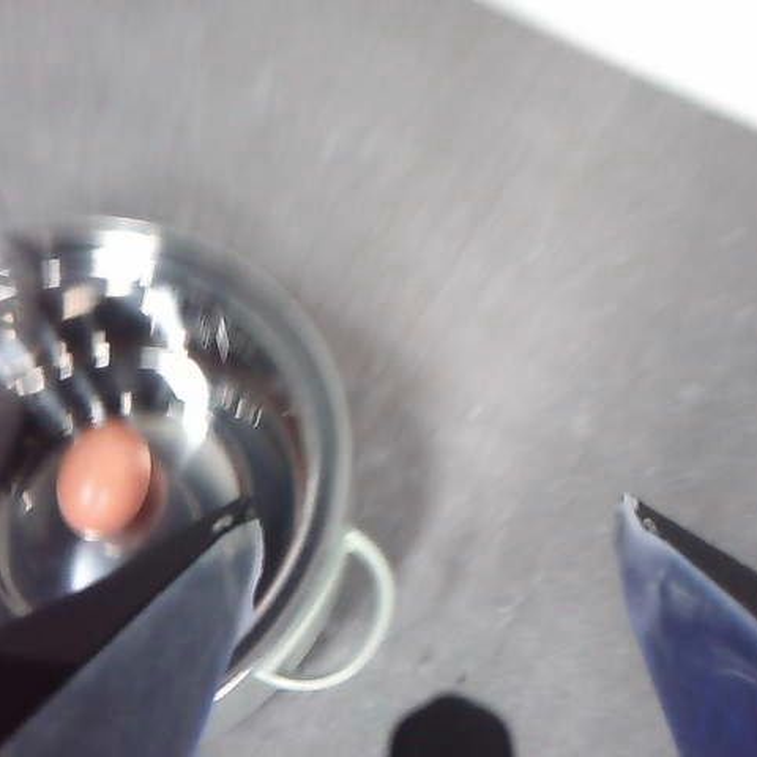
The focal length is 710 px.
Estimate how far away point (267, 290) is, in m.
0.34
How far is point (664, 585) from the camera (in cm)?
10.2
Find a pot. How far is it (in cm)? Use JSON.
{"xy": [325, 410], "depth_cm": 32.5}
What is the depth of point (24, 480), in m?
0.38
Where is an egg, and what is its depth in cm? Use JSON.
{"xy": [104, 478], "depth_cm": 36.2}
